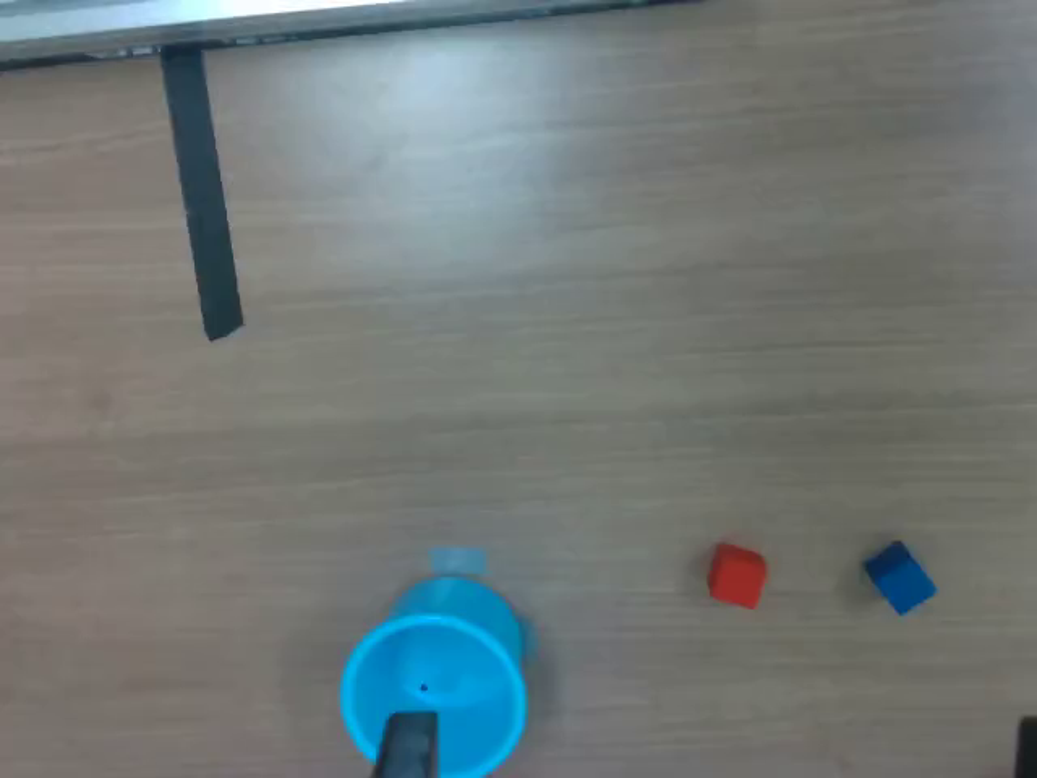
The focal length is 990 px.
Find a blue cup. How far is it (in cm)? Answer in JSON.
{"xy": [435, 689], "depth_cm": 60.0}
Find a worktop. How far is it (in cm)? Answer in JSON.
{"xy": [648, 323], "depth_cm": 54.9}
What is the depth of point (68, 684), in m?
0.629
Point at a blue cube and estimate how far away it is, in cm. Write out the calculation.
Location: (901, 577)
Endpoints: (880, 551), (918, 605)
Size in pixels = √((918 - 880)² + (605 - 551)²) = 66 px
Physical size ≈ 3.5 cm
Depth = focal length · physical size / size in pixels = 990 · 3.5 / 66 = 52.5 cm
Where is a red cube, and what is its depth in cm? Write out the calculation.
Location: (736, 574)
Endpoints: (708, 568), (764, 582)
Size in pixels = √((764 - 708)² + (582 - 568)²) = 58 px
Physical size ≈ 3.2 cm
Depth = focal length · physical size / size in pixels = 990 · 3.2 / 58 = 54.6 cm
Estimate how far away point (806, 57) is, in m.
0.513
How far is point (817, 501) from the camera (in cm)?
56.3
